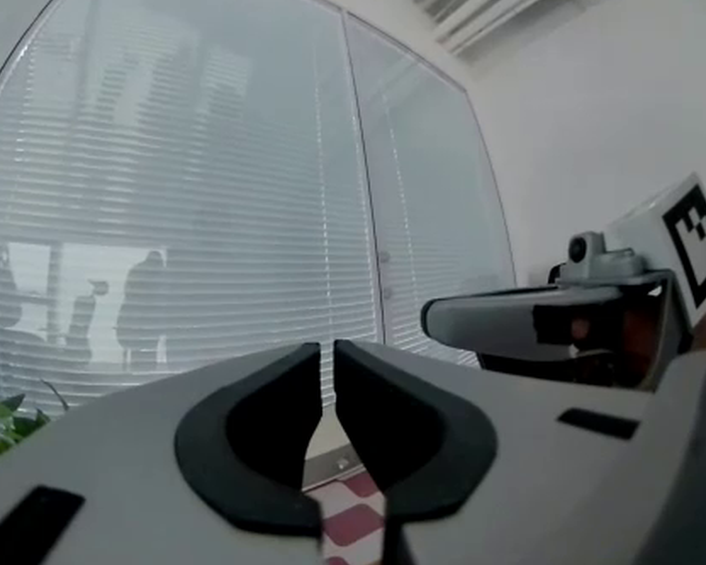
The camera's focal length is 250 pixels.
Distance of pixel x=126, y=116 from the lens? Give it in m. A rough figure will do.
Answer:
It's about 0.37 m away.
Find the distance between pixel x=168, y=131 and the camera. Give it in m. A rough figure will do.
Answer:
Its depth is about 0.43 m.
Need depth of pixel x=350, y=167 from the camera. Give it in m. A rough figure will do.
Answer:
0.75 m, roughly.
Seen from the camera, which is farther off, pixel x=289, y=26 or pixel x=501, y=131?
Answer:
Pixel x=501, y=131 is farther.
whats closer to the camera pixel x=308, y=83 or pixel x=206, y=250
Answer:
Pixel x=206, y=250 is closer to the camera.
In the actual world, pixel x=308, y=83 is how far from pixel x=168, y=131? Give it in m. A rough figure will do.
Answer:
I get 0.49 m.
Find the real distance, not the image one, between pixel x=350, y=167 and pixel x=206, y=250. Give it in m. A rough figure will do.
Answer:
About 0.51 m apart.
